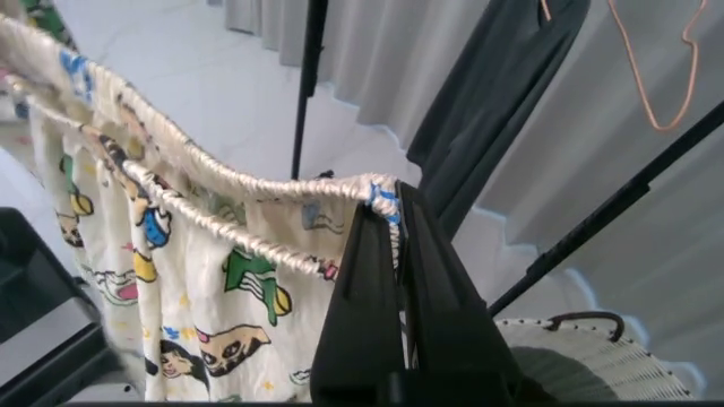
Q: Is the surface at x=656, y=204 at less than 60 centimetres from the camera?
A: No.
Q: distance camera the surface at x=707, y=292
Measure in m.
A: Its depth is about 1.077 metres.
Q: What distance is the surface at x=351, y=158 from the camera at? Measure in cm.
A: Estimated at 151.6 centimetres.
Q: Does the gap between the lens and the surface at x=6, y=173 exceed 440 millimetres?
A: Yes.
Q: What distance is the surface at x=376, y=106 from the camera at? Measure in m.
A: Estimated at 1.599 metres.
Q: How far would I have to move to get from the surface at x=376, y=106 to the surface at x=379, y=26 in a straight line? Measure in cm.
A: Straight line: 32.3 centimetres.
